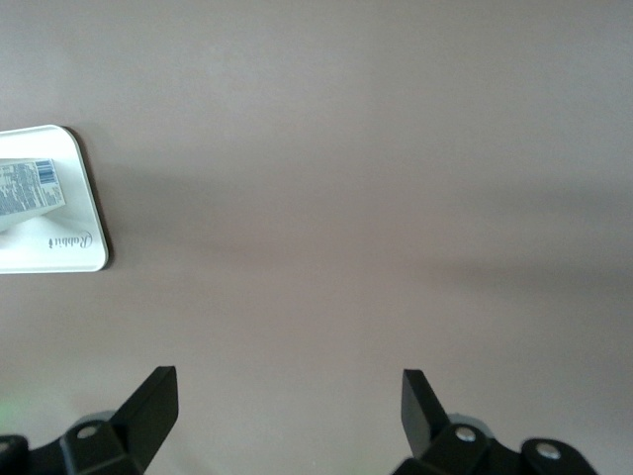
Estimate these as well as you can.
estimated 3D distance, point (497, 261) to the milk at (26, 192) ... 633 millimeters
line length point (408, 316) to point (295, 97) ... 313 millimeters
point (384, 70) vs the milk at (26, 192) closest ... point (384, 70)
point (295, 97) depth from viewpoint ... 455 millimeters
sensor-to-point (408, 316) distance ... 508 millimeters
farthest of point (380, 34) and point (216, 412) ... point (216, 412)
